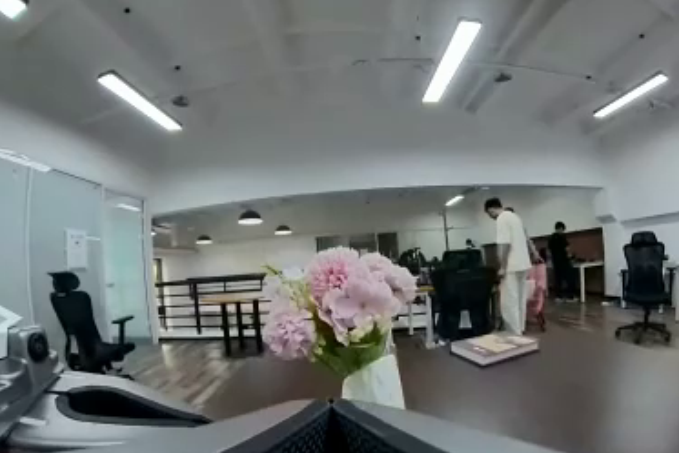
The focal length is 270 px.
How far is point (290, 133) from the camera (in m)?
3.924
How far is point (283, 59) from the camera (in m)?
2.893
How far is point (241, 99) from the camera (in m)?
3.653
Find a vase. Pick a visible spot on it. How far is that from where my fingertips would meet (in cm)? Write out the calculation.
Where the fingertips would meet: pixel (316, 389), depth ≈ 10.7 cm
Vase: pixel (375, 382), depth ≈ 24.6 cm
Ahead = object depth - fingertip depth = 24.6 - 10.7 = 13.9 cm
Right of the fingertips ≈ 4.7 cm
Down from the fingertips ≈ 6.3 cm
Distance = sqrt(ahead^2 + right^2 + down^2) = sqrt(13.9^2 + 4.7^2 + 6.3^2) = 16.0 cm
